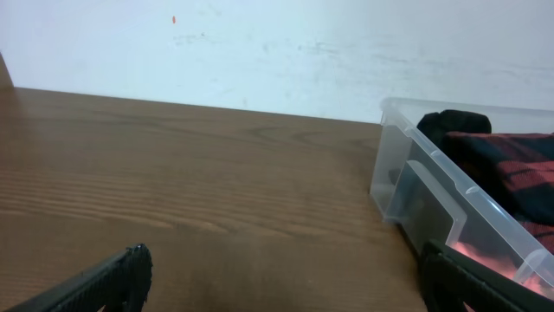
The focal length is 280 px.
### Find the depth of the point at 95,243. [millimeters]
approx. 288 mm

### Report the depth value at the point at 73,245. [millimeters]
approx. 282 mm

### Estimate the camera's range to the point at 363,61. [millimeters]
approx. 542 mm

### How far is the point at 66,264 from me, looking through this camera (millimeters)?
approx. 264 mm

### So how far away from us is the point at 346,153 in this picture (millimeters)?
approx. 500 mm

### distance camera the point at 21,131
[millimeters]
approx. 451 mm

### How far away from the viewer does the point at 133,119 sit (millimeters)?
approx. 525 mm

